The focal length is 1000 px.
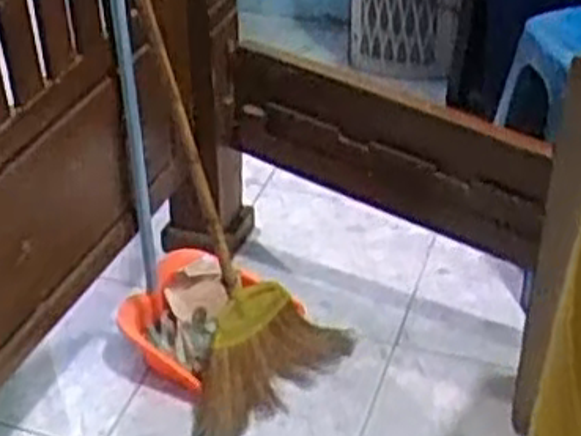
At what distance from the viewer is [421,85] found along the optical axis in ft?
8.454

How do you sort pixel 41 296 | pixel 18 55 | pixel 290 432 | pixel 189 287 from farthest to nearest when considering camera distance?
pixel 189 287 > pixel 290 432 > pixel 41 296 > pixel 18 55

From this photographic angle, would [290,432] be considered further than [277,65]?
No

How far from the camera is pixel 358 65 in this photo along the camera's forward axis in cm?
264.2

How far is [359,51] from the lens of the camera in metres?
2.582

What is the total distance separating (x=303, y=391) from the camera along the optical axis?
1.737m

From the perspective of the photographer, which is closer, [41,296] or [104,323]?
[41,296]

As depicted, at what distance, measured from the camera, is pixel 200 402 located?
1.708m

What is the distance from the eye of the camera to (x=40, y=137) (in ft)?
4.695

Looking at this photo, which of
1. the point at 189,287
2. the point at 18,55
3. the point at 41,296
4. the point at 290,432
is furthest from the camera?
the point at 189,287

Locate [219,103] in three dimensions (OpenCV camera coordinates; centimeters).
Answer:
(-13.4, -21.8, 188.5)

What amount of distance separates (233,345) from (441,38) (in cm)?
116.8

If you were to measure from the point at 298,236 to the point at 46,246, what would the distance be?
2.286ft

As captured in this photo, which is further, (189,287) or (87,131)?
(189,287)

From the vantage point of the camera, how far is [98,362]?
6.005ft

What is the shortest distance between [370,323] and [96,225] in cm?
56.3

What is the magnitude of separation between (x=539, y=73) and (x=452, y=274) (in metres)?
0.424

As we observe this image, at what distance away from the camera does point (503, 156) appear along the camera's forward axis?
1776mm

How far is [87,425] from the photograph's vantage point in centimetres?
169.2

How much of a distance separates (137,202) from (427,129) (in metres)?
0.507

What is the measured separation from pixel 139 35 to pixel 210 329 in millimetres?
516

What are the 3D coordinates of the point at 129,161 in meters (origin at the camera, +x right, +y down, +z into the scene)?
(-0.270, -0.095, 1.665)

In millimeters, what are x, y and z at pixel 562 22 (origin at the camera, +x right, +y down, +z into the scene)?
(475, -342, 1778)
